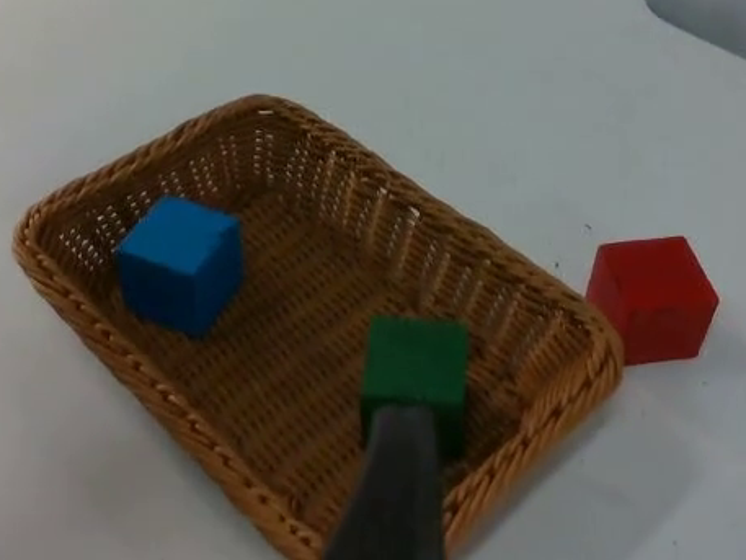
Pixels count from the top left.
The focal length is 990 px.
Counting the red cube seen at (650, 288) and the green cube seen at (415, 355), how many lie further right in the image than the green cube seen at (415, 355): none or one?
one
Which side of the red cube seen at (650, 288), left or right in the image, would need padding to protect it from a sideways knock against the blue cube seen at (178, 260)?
left
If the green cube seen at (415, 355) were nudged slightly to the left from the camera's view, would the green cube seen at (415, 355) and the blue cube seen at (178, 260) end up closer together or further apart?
closer together
